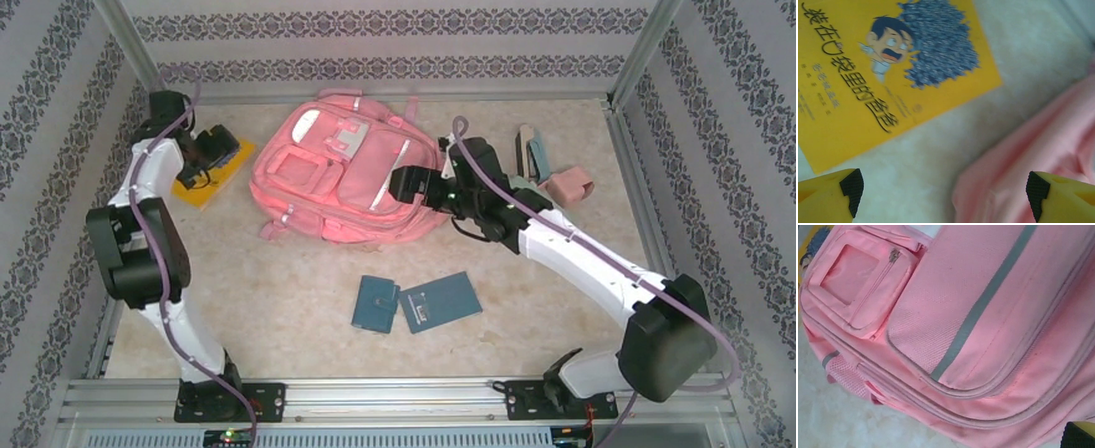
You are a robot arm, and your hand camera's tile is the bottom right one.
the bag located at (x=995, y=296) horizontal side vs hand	Right.
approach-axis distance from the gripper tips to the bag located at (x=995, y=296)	15 cm.
